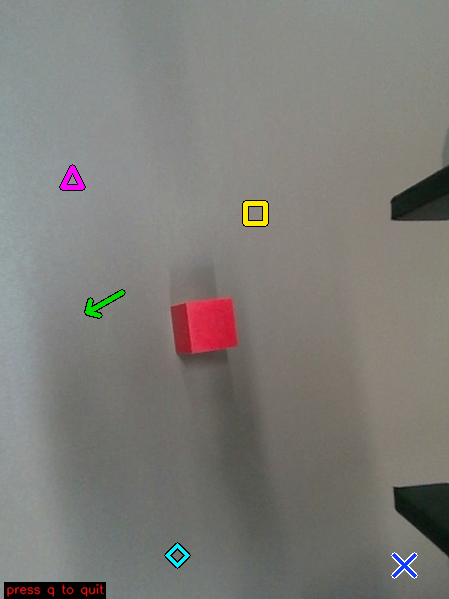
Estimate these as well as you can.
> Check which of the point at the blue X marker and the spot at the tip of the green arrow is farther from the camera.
the point at the blue X marker
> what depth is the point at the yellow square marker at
0.370 metres
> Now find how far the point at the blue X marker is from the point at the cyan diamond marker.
0.233 metres
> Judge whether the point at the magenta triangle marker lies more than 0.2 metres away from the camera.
yes
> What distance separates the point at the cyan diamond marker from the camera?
0.319 metres
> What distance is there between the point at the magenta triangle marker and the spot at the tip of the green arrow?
0.093 metres
